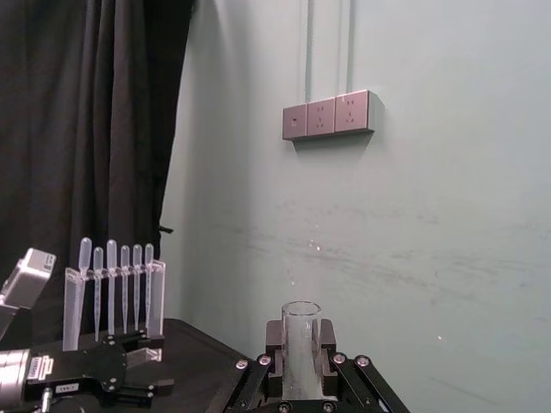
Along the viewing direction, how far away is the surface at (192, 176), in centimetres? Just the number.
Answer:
130.8
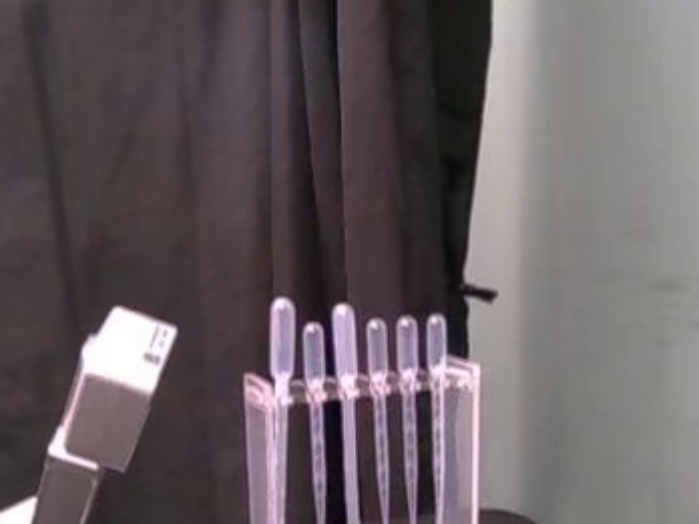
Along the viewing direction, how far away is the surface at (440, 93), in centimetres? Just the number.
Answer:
109.1
